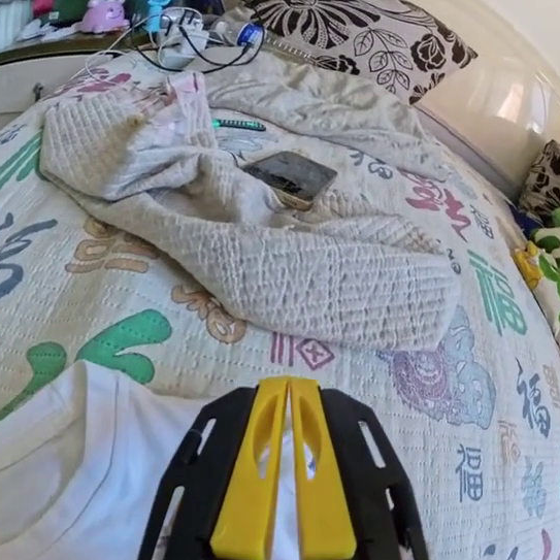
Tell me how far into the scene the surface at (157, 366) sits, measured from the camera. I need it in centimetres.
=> 17.9 cm.
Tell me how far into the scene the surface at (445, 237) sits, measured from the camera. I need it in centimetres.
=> 45.7 cm.
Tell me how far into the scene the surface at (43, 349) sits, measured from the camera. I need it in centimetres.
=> 15.7 cm.
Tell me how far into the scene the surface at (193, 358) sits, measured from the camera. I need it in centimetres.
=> 19.5 cm.
